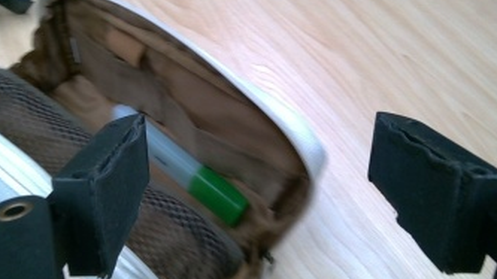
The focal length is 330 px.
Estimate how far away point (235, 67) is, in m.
0.30
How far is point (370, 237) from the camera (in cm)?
23.1
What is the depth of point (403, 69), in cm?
31.2
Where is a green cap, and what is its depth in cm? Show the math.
Position in the image: (212, 190)
Opposite edges: (194, 175), (241, 214)
Size in the image = √((241 - 194)² + (214 - 175)²) = 61 px
Actual size ≈ 4.0 cm
Distance from the camera = focal length · actual size / size in the image = 330 · 4.0 / 61 = 21.6 cm
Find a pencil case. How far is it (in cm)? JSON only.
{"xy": [11, 118], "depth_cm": 18.3}
